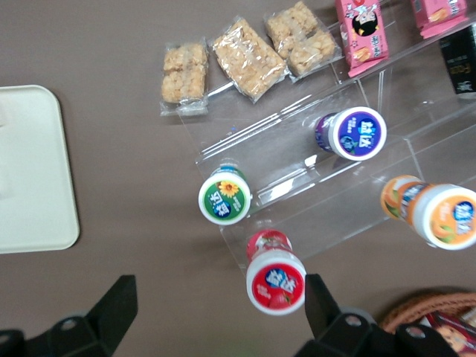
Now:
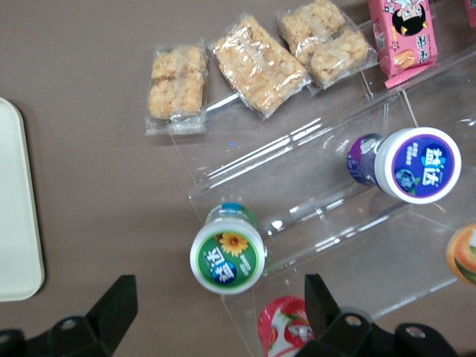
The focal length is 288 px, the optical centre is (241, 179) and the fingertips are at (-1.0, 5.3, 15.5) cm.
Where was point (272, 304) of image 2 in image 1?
[256, 234]
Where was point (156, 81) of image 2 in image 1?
[167, 72]
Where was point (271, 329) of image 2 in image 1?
[255, 247]
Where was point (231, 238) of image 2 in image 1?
[227, 185]
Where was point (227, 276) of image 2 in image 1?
[224, 211]
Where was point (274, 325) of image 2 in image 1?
[257, 244]
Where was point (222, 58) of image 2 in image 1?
[219, 53]
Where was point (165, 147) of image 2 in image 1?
[175, 126]
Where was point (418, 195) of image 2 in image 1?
[356, 154]
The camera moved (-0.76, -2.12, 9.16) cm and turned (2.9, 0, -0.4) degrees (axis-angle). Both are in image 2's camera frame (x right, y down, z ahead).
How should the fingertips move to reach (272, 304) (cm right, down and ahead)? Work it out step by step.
Same point in image 1: (256, 234)
Lens distortion: small
Corrected for the turn = (256, 234) rotated by (-2.9, 0, 0.4) degrees = (256, 249)
Disparity in y = 249 - 304 = -55 px
Pixels from centre = 249 - 179 = 70 px
Depth = (focal length × move down - pixels from centre × move ahead) / disparity = (288 × (-2.12) - 70 × 9.16) / (-55) = (-610.56 - 641.2) / (-55) = -1251.76 / (-55) = 22.8 cm
Right of the camera ≈ 2.5 cm
Down from the camera ≈ 10.0 cm
Offset = (right, down, depth) - fingertips = (2.5, 10.0, 22.8) - (-1.0, 5.3, 15.5) = (3.5, 4.7, 7.3) cm
Between the fingers? no
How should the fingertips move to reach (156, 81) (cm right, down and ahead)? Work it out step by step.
Same point in image 1: (167, 72)
Lens distortion: small
Corrected for the turn = (167, 72) rotated by (-2.9, 0, 0.4) degrees = (169, 88)
Disparity in x = 169 - 156 = 13 px
Pixels from centre = 169 - 241 = -72 px
Depth = (focal length × move right - pixels from centre × move ahead) / disparity = (288 × (-0.76) - (-72) × 9.16) / 13 = (-218.88 - (-659.52)) / 13 = 440.64 / 13 = 33.9 cm
Right of the camera = (x - centre x) × depth / focal length = (156 - 241) × 33.9 / 288 = -10.0 cm
Down from the camera = (y - centre y) × depth / focal length = (81 - 179) × 33.9 / 288 = -11.5 cm
Offset = (right, down, depth) - fingertips = (-10.0, -11.5, 33.9) - (-1.0, 5.3, 15.5) = (-9.0, -16.8, 18.4) cm
Between the fingers? no
